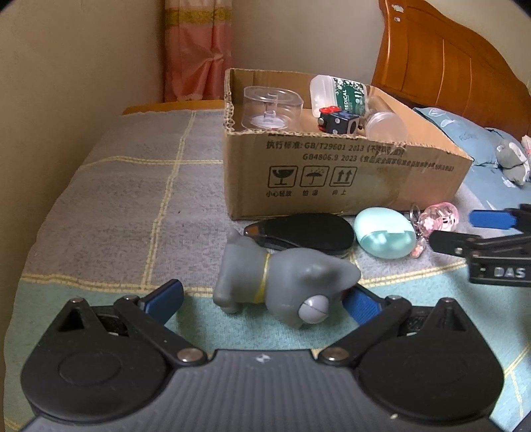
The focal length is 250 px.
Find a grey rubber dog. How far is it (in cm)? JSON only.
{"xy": [285, 282], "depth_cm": 10.9}
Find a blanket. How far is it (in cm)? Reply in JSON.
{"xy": [126, 213], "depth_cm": 19.0}
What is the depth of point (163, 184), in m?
0.220
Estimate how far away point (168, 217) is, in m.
0.194
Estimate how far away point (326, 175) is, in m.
0.175
